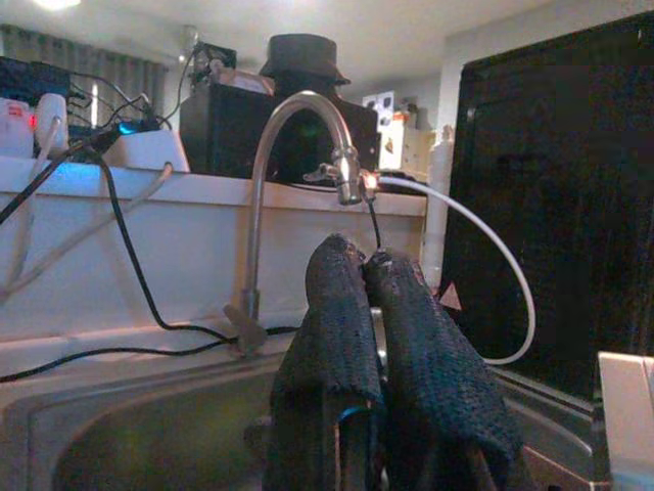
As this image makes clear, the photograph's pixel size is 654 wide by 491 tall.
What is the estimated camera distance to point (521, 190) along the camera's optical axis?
55.2 centimetres

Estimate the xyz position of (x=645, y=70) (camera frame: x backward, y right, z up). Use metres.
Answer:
(-0.435, 0.342, 0.195)

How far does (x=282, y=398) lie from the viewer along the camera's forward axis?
0.206 ft

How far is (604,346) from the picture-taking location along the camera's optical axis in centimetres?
49.3

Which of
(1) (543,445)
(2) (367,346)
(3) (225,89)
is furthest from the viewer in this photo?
(3) (225,89)

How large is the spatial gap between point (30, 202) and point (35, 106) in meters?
0.10

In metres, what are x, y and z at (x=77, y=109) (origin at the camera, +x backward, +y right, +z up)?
(-0.477, -0.295, 0.165)

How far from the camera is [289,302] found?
0.66 m

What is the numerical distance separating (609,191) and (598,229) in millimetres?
46

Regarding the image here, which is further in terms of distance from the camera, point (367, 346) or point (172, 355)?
point (172, 355)

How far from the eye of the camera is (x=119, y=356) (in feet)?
1.62

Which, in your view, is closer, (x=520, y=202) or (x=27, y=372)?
(x=27, y=372)

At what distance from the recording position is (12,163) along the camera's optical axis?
1.268 ft

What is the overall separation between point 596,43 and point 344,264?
54.3 centimetres

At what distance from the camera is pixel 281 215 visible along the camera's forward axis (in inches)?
24.24

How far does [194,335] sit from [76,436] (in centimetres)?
19.7

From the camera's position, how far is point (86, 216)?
0.45 meters

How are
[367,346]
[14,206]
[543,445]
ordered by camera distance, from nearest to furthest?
[367,346] < [14,206] < [543,445]

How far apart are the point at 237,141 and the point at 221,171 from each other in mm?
50

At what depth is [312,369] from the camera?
0.06 m

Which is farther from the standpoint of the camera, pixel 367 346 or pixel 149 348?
pixel 149 348

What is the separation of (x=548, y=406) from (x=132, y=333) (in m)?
0.52

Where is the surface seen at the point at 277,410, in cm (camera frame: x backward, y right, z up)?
(-6.2, -0.8, -2.4)
